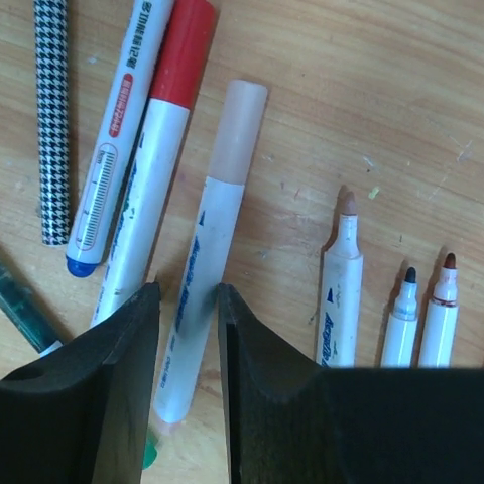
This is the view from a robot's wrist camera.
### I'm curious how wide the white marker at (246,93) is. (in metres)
0.012 m

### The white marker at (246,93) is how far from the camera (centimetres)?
13.2 cm

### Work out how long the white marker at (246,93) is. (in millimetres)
120 mm

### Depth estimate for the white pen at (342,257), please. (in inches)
5.6 in

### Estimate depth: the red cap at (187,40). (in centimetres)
12.8 cm

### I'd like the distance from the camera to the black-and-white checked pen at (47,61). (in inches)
5.2 in

